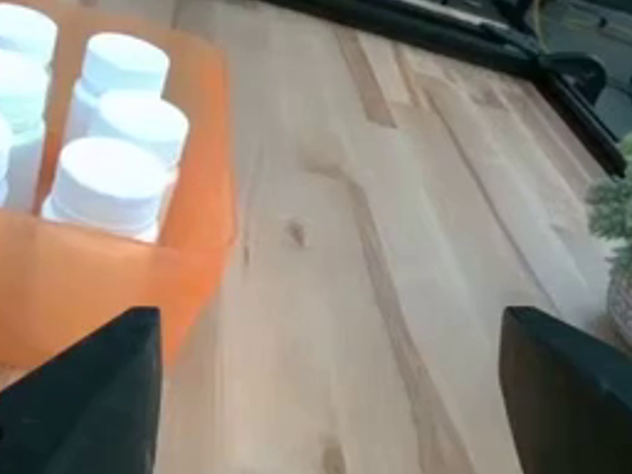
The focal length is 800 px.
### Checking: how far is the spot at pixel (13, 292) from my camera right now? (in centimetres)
25.0 cm.

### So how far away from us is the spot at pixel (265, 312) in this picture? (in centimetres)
35.1 cm.

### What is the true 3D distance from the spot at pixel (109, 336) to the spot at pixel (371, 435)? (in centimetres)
23.1 cm.

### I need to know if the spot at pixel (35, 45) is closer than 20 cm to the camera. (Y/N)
N.

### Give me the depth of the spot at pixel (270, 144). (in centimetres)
48.7 cm.

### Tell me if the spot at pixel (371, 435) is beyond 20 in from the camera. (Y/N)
N.

